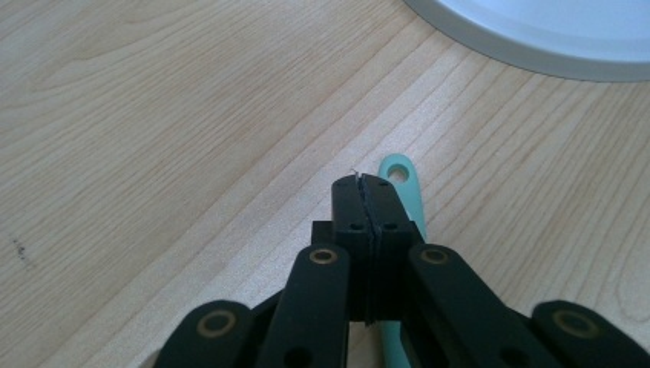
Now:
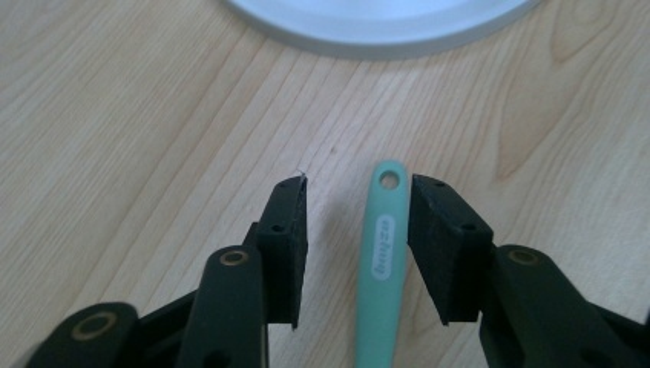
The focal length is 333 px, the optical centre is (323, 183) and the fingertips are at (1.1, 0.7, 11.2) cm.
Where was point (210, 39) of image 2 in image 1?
[376, 18]
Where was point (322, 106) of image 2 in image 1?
[488, 107]
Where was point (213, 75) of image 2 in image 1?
[374, 52]
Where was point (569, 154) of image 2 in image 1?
out of view
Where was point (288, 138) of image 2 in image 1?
[448, 130]
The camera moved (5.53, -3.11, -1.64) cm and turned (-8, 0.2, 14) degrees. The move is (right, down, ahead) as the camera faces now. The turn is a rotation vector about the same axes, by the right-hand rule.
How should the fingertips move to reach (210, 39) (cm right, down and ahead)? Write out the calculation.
In image 1: (376, 18)
Lens distortion: small
Corrected for the turn = (376, 18) rotated by (8, -0.2, -14) degrees = (328, -53)
Parallax in x = 328 - 210 = 118 px
Pixels from centre = 328 - 323 = 5 px
Depth = (focal length × move right - pixels from centre × move ahead) / parallax = (333 × 5.53 - 5 × (-1.64)) / 118 = (1841.49 - (-8.2)) / 118 = 1849.69 / 118 = 15.7 cm
Right of the camera = (x - centre x) × depth / focal length = (210 - 323) × 15.7 / 333 = -5.3 cm
Down from the camera = (y - centre y) × depth / focal length = (39 - 183) × 15.7 / 333 = -6.8 cm
Offset = (right, down, depth) - fingertips = (-5.3, -6.8, 15.7) - (1.1, 0.7, 11.2) = (-6.4, -7.5, 4.5) cm
Between the fingers? no
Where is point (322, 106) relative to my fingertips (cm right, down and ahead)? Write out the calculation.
In image 1: (488, 107)
Lens distortion: small
Corrected for the turn = (488, 107) rotated by (8, -0.2, -14) degrees = (465, 16)
Parallax in x = 465 - 322 = 143 px
Pixels from centre = 465 - 323 = 142 px
Depth = (focal length × move right - pixels from centre × move ahead) / parallax = (333 × 5.53 - 142 × (-1.64)) / 143 = (1841.49 - (-232.88)) / 143 = 2074.37 / 143 = 14.5 cm
Right of the camera = (x - centre x) × depth / focal length = (322 - 323) × 14.5 / 333 = 0.0 cm
Down from the camera = (y - centre y) × depth / focal length = (106 - 183) × 14.5 / 333 = -3.4 cm
Offset = (right, down, depth) - fingertips = (0.0, -3.4, 14.5) - (1.1, 0.7, 11.2) = (-1.1, -4.1, 3.3) cm
Between the fingers? no
